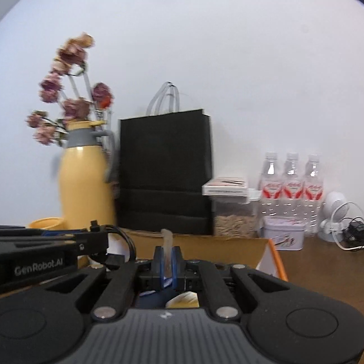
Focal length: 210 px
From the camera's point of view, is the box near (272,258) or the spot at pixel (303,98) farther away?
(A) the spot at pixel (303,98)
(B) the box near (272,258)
(A) the spot at pixel (303,98)
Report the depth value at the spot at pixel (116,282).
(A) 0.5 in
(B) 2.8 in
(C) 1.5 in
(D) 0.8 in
(B) 2.8 in
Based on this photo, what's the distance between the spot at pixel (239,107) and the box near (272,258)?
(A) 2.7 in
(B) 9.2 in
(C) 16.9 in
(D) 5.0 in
(C) 16.9 in
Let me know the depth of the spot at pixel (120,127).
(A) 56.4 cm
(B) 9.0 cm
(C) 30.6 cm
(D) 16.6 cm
(A) 56.4 cm
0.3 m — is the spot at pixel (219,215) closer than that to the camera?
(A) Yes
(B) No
(B) No
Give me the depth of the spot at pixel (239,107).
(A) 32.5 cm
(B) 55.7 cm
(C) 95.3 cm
(B) 55.7 cm
